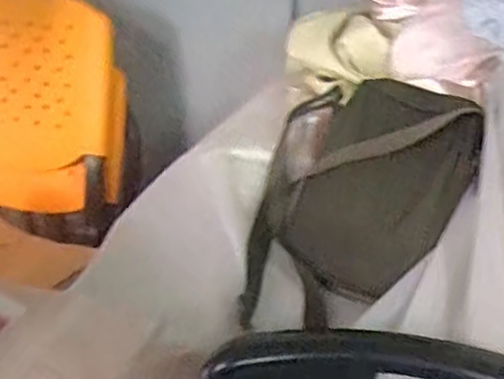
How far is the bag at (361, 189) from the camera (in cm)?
67.3
